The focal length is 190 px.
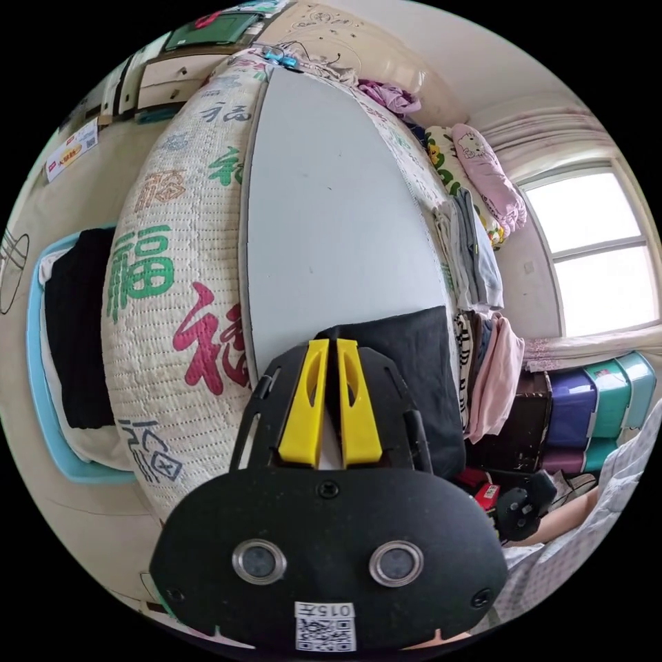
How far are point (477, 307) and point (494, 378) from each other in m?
0.228

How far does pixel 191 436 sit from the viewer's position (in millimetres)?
133

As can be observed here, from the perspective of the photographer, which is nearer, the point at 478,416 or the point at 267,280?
the point at 267,280

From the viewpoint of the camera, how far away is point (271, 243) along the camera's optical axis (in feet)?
0.643

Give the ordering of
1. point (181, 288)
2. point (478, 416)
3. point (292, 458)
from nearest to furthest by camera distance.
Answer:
point (292, 458) < point (181, 288) < point (478, 416)

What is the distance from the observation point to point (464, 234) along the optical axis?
1.559 feet

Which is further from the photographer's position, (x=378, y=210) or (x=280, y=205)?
(x=378, y=210)

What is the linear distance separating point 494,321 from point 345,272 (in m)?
0.521

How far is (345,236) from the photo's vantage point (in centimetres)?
26.2

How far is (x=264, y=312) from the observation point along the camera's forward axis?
7.20 inches

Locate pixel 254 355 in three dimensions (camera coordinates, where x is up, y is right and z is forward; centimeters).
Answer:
(-1.7, -7.6, 17.3)

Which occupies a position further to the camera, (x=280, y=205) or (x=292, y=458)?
(x=280, y=205)

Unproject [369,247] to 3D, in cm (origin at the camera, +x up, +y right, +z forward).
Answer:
(14.7, 5.8, 29.2)

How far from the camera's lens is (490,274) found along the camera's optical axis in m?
0.493

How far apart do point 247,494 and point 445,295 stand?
1.807ft

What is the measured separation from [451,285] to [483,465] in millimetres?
1358

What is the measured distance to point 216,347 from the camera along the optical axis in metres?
0.162

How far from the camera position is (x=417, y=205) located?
45.8cm

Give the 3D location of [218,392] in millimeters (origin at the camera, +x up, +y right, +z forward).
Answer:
(-51, -109, 159)

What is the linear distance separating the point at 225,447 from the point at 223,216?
24.8 centimetres

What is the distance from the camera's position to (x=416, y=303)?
34.9 cm

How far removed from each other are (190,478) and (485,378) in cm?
67.8

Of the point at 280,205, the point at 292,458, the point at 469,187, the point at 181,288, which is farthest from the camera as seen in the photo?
the point at 469,187
